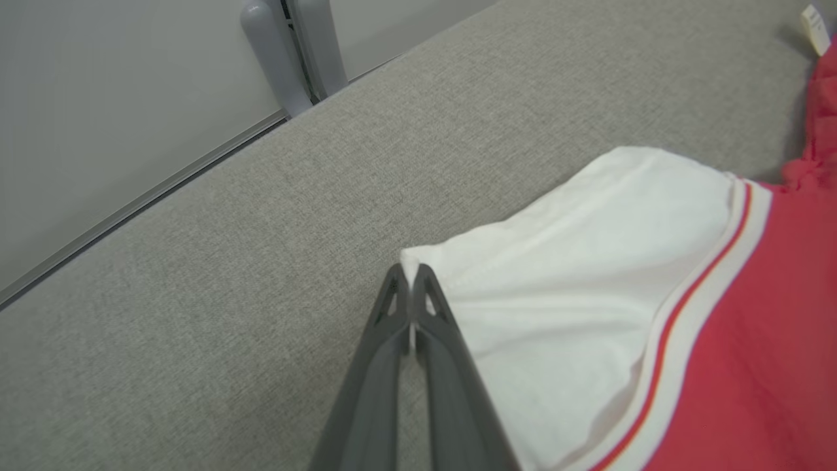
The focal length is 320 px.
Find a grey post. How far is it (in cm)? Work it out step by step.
Pixel: (275, 59)
Opposite edges: (259, 63), (293, 47)
Size in pixels = √((293 − 259)² + (63 − 47)²) = 38 px
Actual size ≈ 5.0 cm
Depth = focal length × actual size ÷ size in pixels = 320 × 5.0 ÷ 38 = 42.1 cm
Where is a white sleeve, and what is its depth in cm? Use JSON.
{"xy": [576, 262], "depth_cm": 14.1}
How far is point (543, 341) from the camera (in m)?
0.13
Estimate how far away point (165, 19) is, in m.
0.31
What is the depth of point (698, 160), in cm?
17.6
